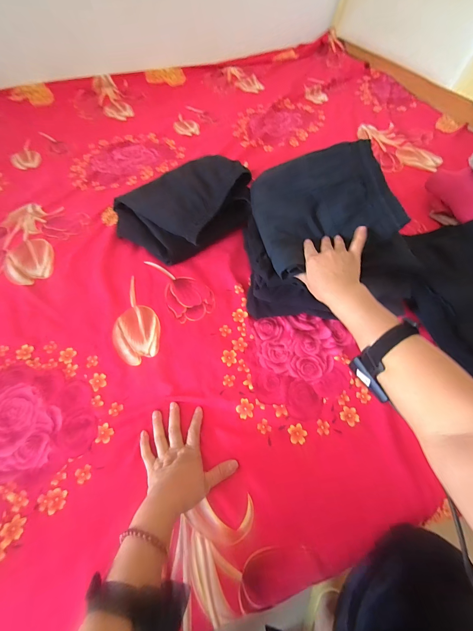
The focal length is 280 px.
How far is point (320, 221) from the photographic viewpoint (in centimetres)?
52.2

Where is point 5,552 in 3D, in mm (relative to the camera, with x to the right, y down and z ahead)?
(-304, 311, 366)

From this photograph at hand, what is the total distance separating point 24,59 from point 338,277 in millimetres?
1578

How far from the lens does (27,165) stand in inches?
37.14

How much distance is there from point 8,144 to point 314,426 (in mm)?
1367

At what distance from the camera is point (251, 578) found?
0.347 meters

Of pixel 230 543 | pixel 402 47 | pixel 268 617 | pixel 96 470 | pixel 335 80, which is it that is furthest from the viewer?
pixel 335 80

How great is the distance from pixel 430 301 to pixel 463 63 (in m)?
0.919

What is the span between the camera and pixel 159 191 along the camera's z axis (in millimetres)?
687

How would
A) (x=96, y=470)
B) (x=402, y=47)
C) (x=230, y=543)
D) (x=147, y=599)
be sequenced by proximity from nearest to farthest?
(x=147, y=599) < (x=230, y=543) < (x=96, y=470) < (x=402, y=47)

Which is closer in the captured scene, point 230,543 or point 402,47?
point 230,543

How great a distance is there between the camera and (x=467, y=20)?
34.00 inches

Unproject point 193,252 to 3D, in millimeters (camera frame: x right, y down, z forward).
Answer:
(-100, -145, 647)

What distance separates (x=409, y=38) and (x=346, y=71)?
0.830 ft

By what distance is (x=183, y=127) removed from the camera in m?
1.063

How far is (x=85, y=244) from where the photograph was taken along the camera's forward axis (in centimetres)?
69.1

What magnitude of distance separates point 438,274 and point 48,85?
1622mm

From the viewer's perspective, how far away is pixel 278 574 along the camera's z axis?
1.157 ft

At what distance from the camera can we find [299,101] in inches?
44.87

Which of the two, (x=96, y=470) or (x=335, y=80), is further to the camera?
(x=335, y=80)

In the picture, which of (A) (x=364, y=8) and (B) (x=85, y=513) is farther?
(A) (x=364, y=8)

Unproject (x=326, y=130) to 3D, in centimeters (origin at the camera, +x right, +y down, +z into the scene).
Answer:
(32.0, -65.8, 99.3)

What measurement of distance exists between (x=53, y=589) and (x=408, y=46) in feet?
5.633
